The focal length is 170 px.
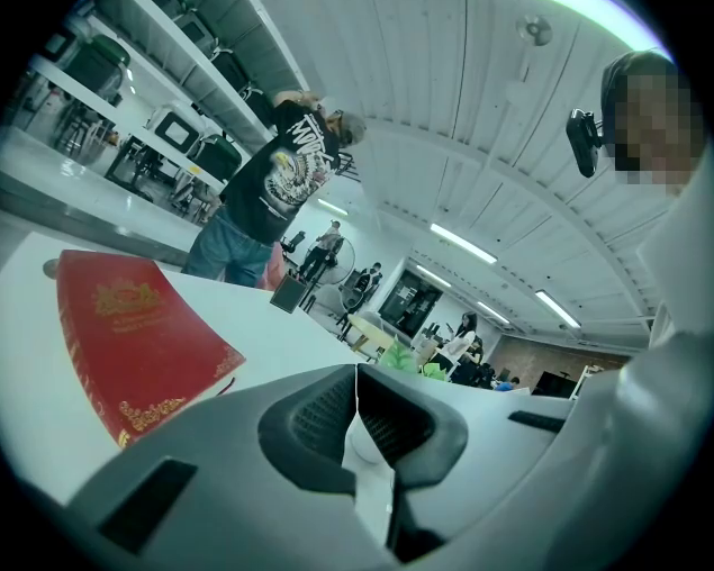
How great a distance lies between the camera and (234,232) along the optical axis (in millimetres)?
615

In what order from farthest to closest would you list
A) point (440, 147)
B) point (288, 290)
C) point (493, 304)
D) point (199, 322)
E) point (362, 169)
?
1. point (493, 304)
2. point (362, 169)
3. point (440, 147)
4. point (288, 290)
5. point (199, 322)

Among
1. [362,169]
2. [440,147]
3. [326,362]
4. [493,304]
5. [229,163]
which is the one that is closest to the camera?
[326,362]

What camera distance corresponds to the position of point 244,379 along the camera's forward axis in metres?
0.223

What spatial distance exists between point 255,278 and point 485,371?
5249 mm

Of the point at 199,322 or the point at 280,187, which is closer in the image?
the point at 199,322

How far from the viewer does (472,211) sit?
234.2 centimetres

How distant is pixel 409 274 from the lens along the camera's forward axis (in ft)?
14.749

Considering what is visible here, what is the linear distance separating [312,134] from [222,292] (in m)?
0.721

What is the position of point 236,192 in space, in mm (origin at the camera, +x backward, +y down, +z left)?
(-560, -381, 498)

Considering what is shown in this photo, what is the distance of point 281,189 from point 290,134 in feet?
0.800

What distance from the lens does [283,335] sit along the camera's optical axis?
437 millimetres

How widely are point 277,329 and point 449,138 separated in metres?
2.480

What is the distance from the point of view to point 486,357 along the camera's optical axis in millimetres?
4082

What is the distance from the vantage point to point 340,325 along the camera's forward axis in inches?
78.86

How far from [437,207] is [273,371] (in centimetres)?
346.0

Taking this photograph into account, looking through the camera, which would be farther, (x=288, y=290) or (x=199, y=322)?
(x=288, y=290)

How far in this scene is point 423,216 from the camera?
341.2 centimetres

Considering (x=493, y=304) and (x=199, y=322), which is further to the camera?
(x=493, y=304)

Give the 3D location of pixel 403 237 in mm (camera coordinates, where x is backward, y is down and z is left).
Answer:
(-4229, -1239, -1197)

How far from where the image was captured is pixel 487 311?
411.1 centimetres

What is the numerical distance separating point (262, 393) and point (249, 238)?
79.1cm

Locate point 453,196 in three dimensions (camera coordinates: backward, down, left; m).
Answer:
(-2.327, -1.431, -1.562)
